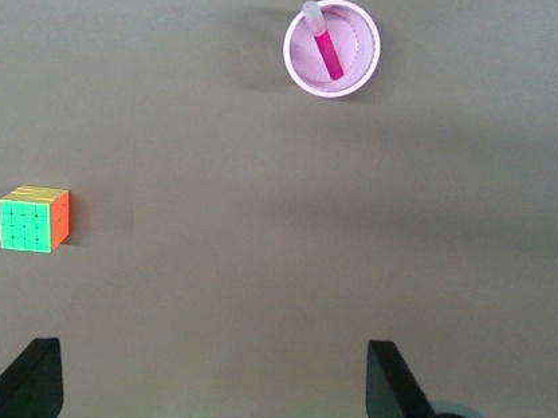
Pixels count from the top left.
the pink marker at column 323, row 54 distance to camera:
52 cm.
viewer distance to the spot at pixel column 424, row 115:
60 cm.
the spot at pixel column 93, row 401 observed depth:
72 cm.
